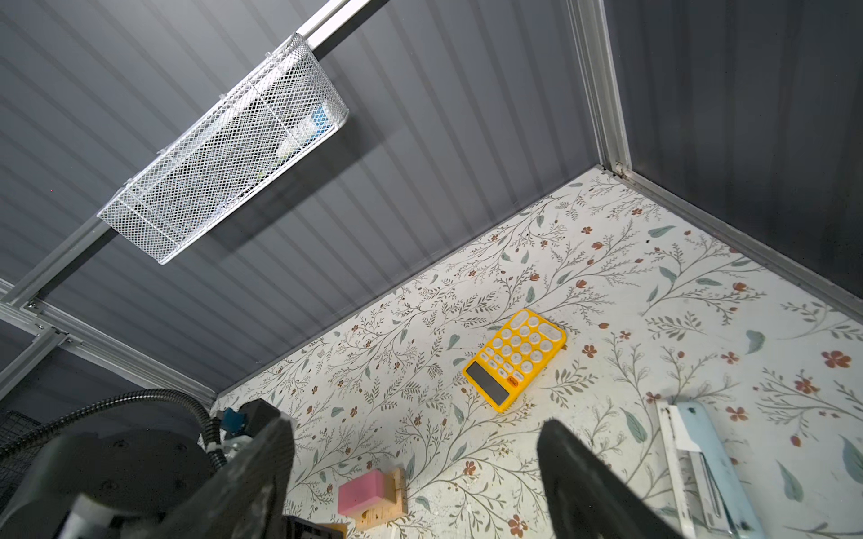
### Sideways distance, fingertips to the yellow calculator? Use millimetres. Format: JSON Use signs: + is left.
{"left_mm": -138}

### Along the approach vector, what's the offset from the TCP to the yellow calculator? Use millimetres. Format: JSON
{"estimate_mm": 262}

